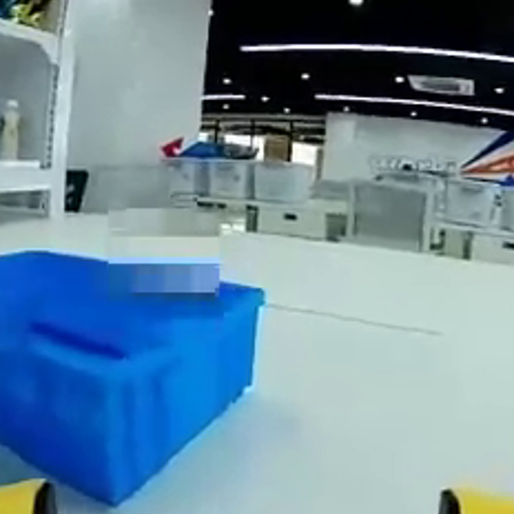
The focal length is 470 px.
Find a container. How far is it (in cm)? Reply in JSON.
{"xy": [280, 182], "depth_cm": 262.9}
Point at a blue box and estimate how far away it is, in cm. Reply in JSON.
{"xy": [87, 371], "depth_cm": 17.0}
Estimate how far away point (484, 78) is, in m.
4.699
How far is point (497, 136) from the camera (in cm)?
491.4
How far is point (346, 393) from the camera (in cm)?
32.7
